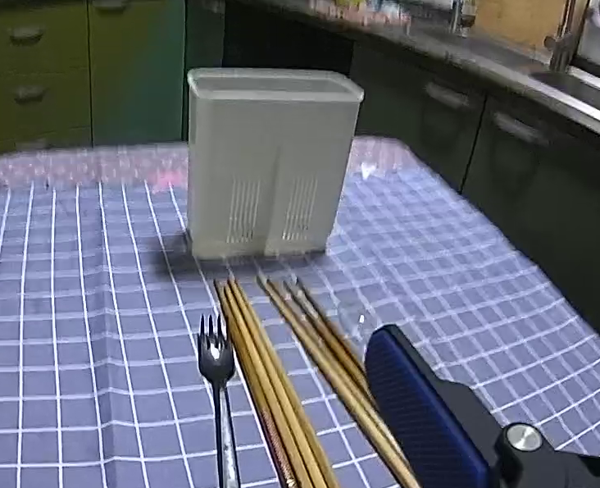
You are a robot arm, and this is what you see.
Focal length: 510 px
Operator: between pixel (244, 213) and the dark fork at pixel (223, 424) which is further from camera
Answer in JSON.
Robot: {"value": "pixel (244, 213)"}
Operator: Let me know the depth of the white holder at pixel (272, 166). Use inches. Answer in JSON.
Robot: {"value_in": 16.7}
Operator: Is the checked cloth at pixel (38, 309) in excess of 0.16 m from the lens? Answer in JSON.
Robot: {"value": true}
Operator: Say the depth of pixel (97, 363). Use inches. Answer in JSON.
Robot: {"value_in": 13.2}
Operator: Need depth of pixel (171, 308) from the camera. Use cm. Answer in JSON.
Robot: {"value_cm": 40.1}
